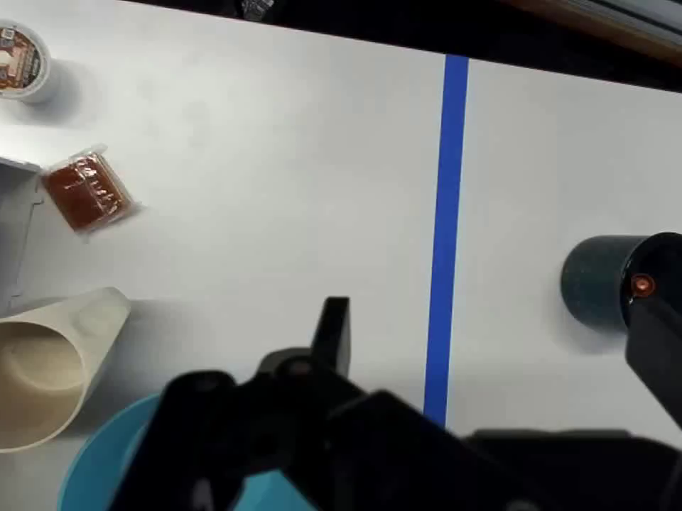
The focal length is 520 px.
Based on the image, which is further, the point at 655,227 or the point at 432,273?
the point at 655,227

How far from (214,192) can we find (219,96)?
7.8cm

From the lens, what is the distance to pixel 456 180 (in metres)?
0.48

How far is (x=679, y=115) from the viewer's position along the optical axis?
0.53 metres

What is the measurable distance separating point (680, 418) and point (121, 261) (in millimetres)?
401

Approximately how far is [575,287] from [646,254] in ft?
0.26

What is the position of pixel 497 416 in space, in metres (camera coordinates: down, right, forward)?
(0.163, 0.158, 0.511)

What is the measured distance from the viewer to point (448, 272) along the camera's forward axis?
488mm

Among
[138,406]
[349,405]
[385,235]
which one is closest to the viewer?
[349,405]

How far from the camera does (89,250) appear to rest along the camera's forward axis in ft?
1.39

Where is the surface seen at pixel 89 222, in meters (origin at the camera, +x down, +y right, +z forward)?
(-0.025, -0.190, 0.417)

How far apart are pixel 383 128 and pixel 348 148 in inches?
1.47

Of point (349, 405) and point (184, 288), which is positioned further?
point (184, 288)

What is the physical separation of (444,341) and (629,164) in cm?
27.3

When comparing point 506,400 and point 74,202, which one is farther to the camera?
point 506,400

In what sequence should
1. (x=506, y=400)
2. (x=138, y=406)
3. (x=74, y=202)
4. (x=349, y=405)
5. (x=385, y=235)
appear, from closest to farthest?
(x=349, y=405)
(x=138, y=406)
(x=74, y=202)
(x=385, y=235)
(x=506, y=400)

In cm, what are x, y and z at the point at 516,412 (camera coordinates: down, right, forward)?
(16.0, 17.8, 51.5)

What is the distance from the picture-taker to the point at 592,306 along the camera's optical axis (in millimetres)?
471

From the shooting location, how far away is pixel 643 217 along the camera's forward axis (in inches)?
20.94

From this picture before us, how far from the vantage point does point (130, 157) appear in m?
0.42

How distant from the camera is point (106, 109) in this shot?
419mm

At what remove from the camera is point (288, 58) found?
44.5 centimetres

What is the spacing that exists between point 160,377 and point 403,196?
258 millimetres
